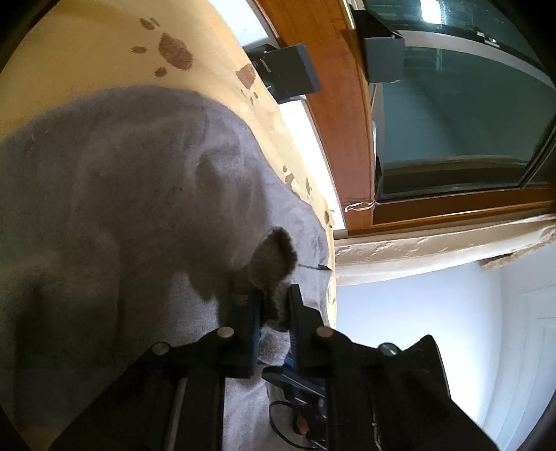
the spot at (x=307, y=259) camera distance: 36 centimetres
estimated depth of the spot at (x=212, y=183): 14 centimetres
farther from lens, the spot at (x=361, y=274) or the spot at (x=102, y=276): The spot at (x=361, y=274)
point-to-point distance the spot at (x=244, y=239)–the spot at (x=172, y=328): 9 centimetres
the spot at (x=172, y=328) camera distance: 10 centimetres
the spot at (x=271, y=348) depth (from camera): 12 centimetres
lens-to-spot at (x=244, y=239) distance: 17 centimetres
